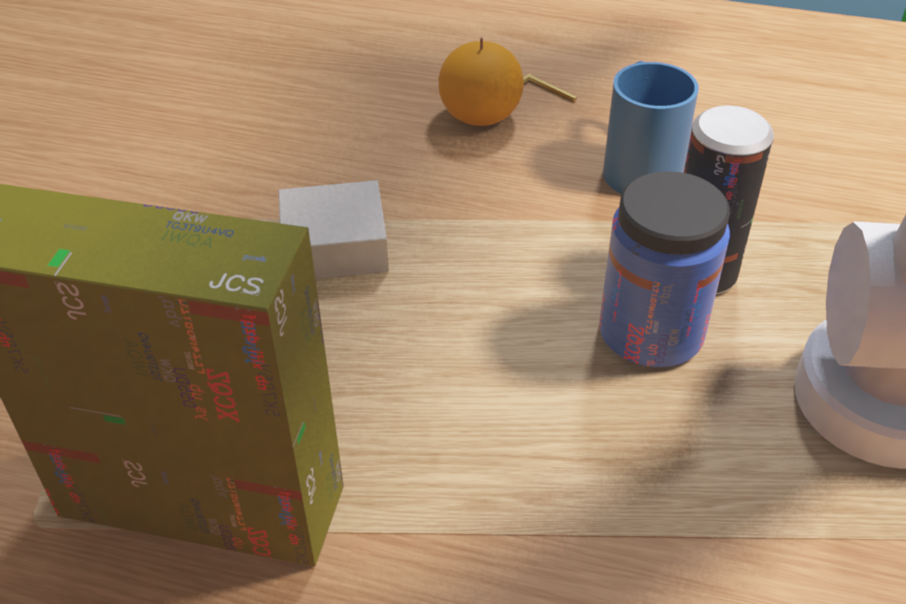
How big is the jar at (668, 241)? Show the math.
Actual size ≈ 13.1 cm
Edges: (651, 365), (678, 172)
Size in pixels = sqrt((678 - 651)^2 + (365 - 172)^2) = 195 px
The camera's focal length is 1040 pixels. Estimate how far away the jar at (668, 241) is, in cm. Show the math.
Distance = focal length * actual size / size in pixels = 1040 * 13.1 / 195 = 69.9 cm
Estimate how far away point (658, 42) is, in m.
1.017
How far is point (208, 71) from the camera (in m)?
0.985
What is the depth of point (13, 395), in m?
0.547
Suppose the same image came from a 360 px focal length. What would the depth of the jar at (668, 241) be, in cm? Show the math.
Distance = focal length * actual size / size in pixels = 360 * 13.1 / 195 = 24.2 cm
